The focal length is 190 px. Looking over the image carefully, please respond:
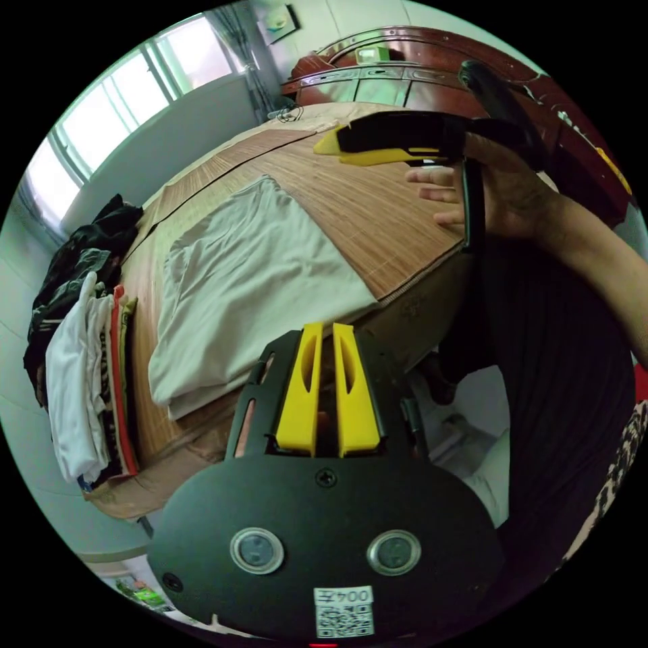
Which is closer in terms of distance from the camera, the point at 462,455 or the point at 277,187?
the point at 277,187

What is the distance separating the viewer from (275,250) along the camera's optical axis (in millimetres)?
289

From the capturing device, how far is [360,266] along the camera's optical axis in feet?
0.830

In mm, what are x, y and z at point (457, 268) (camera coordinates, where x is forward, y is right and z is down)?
(244, 200, -93)

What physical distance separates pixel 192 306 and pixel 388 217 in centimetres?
37.0

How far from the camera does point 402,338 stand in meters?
0.256

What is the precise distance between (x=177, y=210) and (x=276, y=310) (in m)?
0.765

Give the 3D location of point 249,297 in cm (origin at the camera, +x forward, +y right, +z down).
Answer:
(25.4, -11.2, -4.5)

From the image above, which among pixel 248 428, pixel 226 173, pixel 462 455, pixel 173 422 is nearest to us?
pixel 248 428

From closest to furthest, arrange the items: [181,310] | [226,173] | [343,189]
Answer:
[181,310]
[343,189]
[226,173]

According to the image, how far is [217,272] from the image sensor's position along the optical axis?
29.8cm

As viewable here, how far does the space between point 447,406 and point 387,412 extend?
2.533ft

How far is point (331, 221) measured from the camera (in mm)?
301

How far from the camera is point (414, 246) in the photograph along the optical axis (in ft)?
0.816

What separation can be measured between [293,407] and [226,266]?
1.038 ft

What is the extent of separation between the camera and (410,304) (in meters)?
0.238

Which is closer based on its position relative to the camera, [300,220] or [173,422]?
[173,422]

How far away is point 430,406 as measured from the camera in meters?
0.637

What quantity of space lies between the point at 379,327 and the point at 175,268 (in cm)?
40.8

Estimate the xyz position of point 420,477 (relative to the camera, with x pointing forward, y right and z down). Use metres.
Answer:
(0.044, 0.029, 0.046)

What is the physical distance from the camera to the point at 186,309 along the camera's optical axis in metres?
0.276

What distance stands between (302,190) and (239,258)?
23.0cm

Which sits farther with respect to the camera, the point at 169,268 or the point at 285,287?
the point at 169,268
